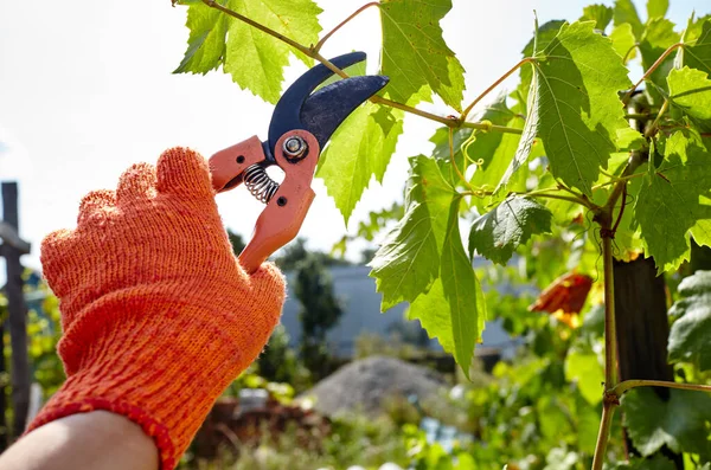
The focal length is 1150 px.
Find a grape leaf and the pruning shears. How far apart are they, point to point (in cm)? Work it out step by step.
Grape leaf: at (461, 293), depth ≈ 72.5 cm
Pruning shears: at (290, 152), depth ≈ 70.0 cm
Gap across the image ≈ 13.7 cm
Depth gap = 72.5 - 70.0 = 2.5 cm
Distance = sqrt(gap across the image^2 + depth gap^2) = sqrt(13.7^2 + 2.5^2) = 13.9 cm
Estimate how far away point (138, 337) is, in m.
0.582
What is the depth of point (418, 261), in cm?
70.6
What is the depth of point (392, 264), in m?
0.699
